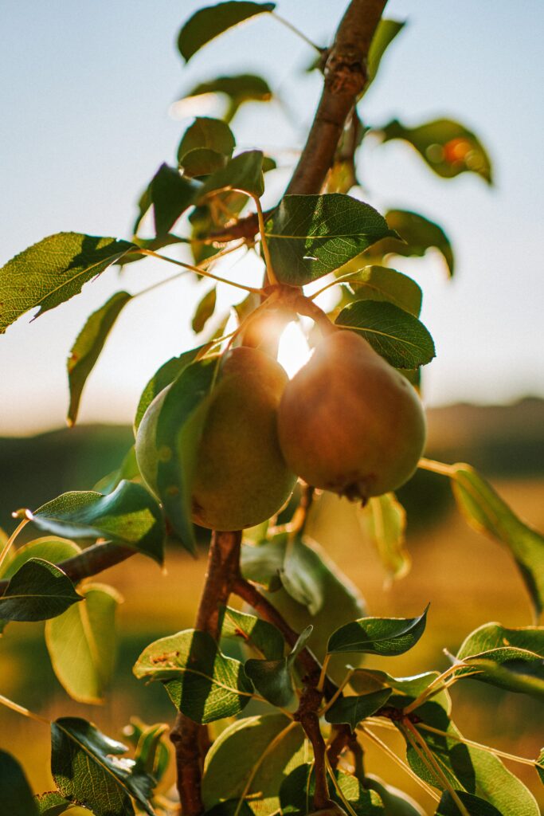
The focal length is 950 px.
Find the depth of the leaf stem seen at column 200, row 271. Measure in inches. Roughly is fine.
17
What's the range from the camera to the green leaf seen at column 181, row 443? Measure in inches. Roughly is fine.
14
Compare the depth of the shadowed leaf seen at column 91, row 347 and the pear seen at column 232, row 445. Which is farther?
shadowed leaf
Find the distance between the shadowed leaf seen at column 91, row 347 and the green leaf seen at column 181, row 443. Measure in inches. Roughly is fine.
6
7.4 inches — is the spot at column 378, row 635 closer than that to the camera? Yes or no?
no
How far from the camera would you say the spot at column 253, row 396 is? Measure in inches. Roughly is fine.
16
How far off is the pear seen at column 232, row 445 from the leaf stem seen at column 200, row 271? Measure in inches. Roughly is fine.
4
